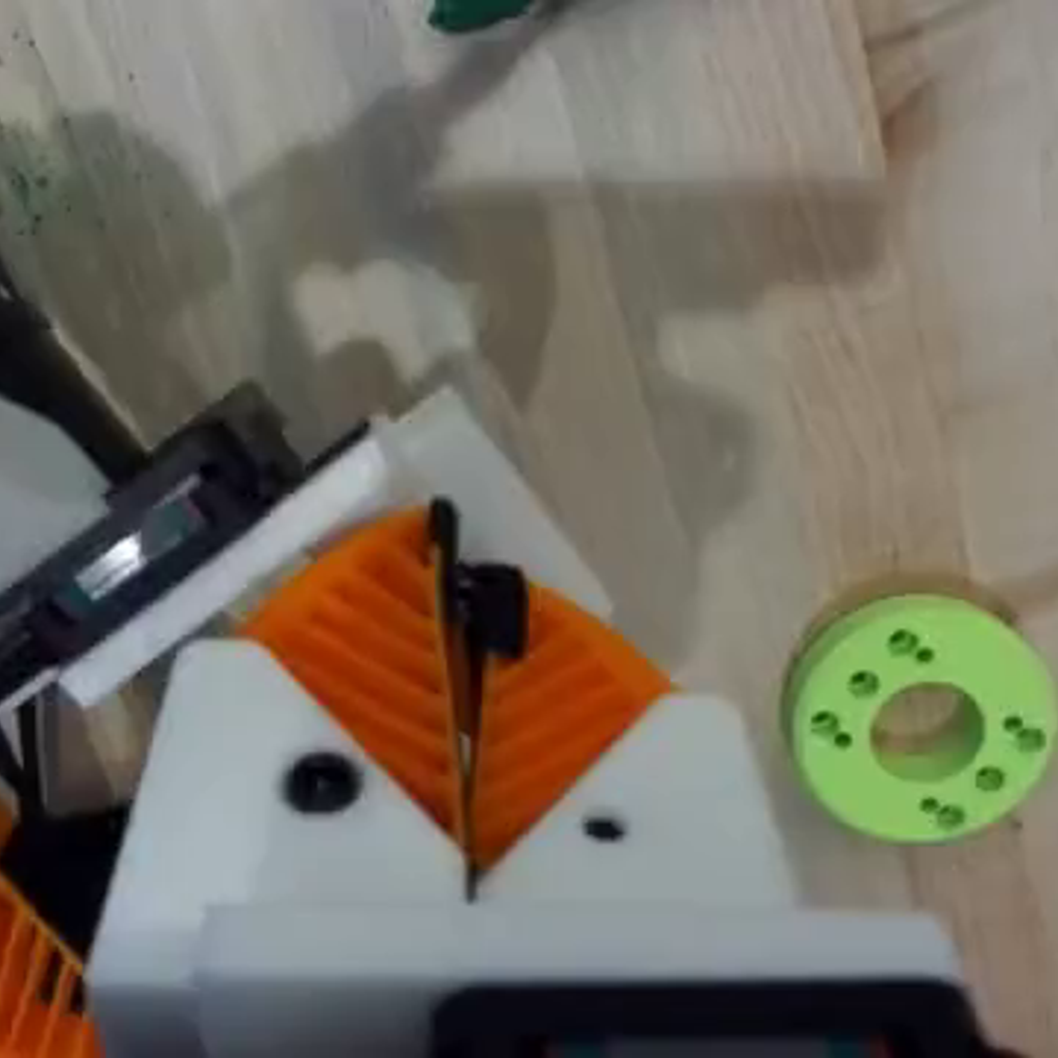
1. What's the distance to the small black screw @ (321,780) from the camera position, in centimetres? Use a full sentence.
The camera sees the small black screw @ (321,780) at a depth of 14.3 cm.
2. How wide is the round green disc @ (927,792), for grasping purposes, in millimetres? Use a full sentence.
The physical width of the round green disc @ (927,792) comes out to 87 mm.
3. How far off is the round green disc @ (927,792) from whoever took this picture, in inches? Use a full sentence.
The z-distance from the camera to the round green disc @ (927,792) is 14.6 in.
